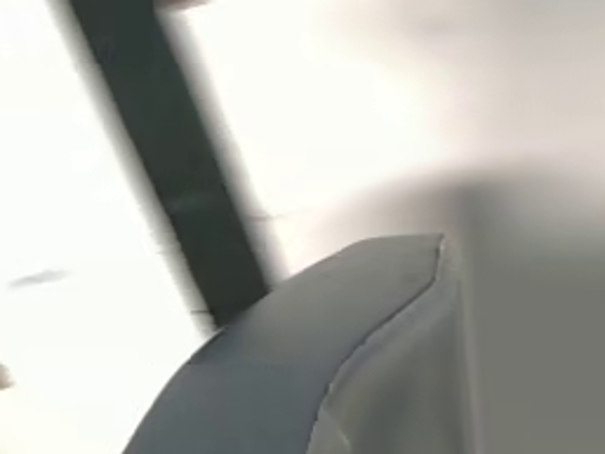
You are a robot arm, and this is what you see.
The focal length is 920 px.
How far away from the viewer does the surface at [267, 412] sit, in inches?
about 3.5 inches
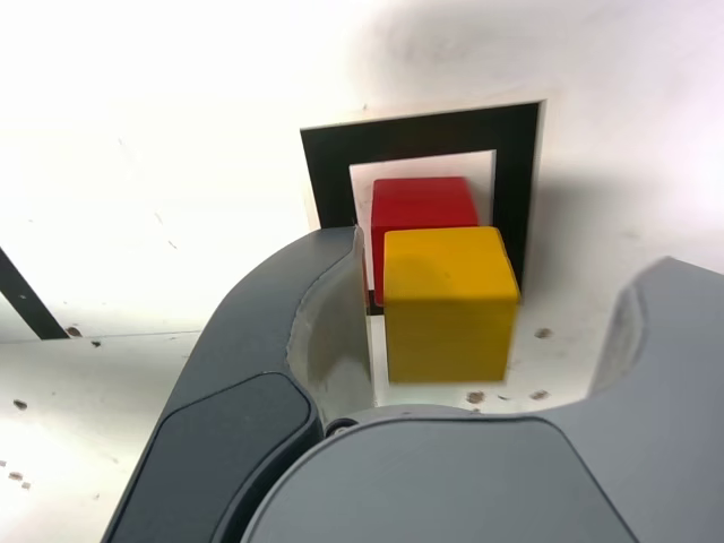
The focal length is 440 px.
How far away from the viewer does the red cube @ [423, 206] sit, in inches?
about 6.8 inches
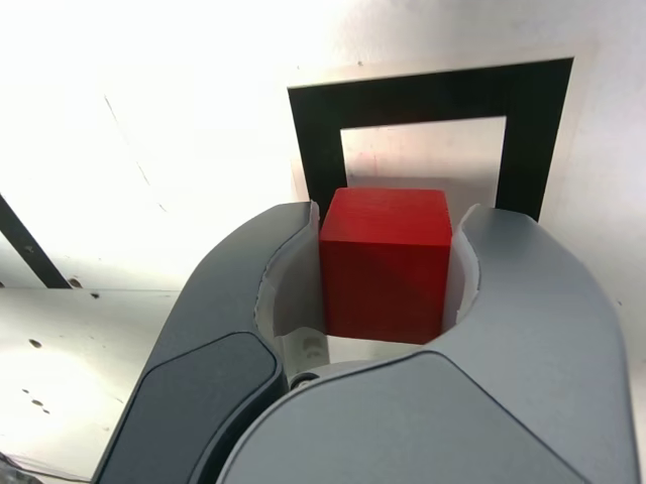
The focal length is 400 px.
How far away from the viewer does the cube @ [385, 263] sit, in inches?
about 4.5 inches
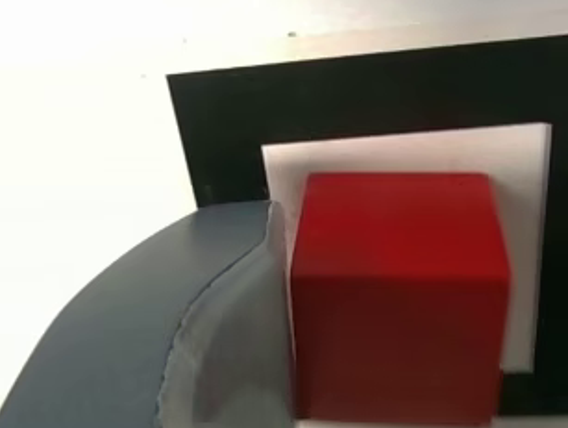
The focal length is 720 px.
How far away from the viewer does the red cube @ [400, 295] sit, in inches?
about 5.2 inches
